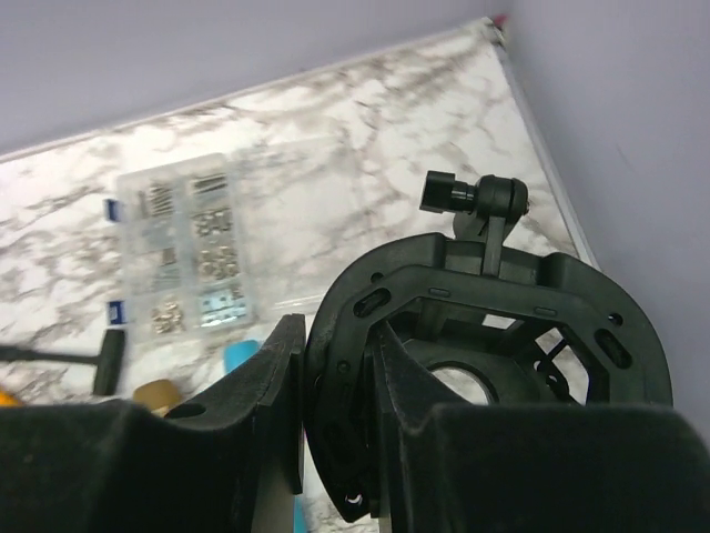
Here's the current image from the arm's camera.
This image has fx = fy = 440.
The range from the camera to the point at column 320, row 413 is 11.5 centimetres.
From the viewpoint of this photo, the point at column 156, row 163 is 54.2 centimetres away.
Relative to the camera, the point at column 585, row 220 sits at a depth of 50.5 centimetres.
The camera depth at the point at column 232, row 312 is 48.5 centimetres.
